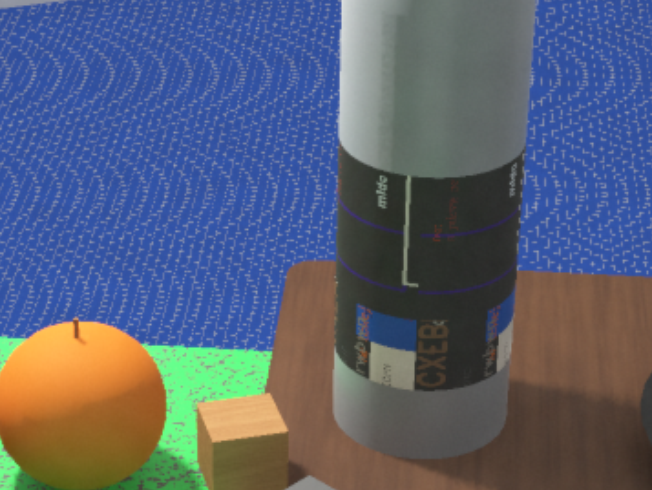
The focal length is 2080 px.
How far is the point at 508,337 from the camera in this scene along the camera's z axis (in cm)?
102.8

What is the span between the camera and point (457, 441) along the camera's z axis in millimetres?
1028

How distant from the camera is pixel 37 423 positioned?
3.144 ft

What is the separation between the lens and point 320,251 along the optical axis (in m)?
2.88

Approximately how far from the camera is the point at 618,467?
1.03 m

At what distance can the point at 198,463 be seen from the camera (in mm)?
1022

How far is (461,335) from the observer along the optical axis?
1.00 m

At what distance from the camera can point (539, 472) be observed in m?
1.02

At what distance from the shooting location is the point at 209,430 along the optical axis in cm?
98.6
